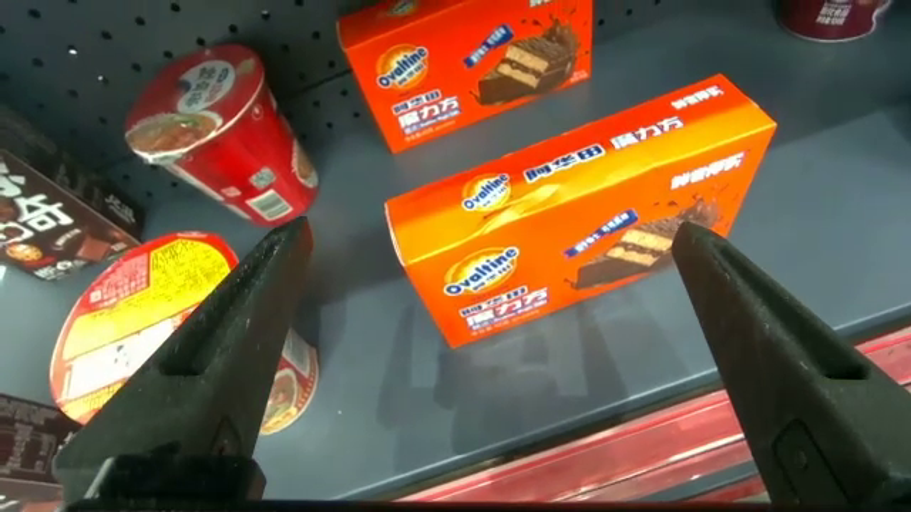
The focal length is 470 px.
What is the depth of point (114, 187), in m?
0.39
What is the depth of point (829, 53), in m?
0.35
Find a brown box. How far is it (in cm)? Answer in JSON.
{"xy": [71, 221], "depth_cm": 35.6}
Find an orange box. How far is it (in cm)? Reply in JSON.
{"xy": [527, 235], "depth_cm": 21.5}
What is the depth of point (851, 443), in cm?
6.9
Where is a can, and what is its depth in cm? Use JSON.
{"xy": [207, 125], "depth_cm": 28.1}
